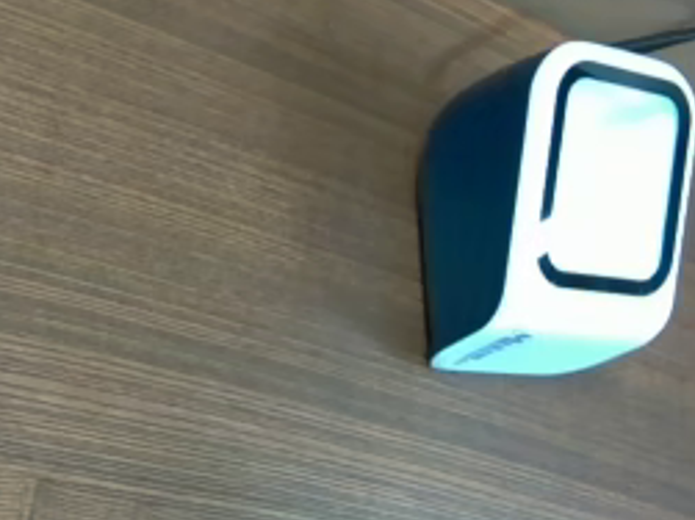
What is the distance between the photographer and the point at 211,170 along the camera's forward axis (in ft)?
1.188

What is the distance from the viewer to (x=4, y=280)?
0.301 metres

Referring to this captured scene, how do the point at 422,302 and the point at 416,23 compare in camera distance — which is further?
the point at 416,23

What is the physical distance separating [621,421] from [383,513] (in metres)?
0.146

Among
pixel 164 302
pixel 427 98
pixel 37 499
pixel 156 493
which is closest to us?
pixel 37 499

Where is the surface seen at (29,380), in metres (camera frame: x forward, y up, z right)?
(0.296, -0.042, -0.109)

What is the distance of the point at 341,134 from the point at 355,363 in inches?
4.02

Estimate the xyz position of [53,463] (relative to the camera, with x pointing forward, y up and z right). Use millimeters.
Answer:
(294, -70, -100)

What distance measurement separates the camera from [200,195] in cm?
35.6

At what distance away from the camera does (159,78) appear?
0.359 meters

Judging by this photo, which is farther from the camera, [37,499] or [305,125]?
[305,125]

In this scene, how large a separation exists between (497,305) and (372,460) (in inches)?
3.10

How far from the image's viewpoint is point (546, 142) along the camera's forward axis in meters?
0.354

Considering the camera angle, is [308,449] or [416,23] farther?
[416,23]

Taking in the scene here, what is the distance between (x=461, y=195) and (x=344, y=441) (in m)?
0.111

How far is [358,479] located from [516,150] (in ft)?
0.459

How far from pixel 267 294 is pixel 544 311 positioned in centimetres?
10.4

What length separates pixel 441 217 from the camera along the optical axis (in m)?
0.398

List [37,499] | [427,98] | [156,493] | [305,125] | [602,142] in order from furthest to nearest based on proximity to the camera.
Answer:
[427,98] > [305,125] > [602,142] > [156,493] > [37,499]

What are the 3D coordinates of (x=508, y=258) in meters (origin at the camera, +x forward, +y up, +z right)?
(0.352, 0.000, 0.057)

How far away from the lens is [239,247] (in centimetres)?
36.0

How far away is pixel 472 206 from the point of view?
1.236 feet

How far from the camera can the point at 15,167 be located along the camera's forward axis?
314 mm
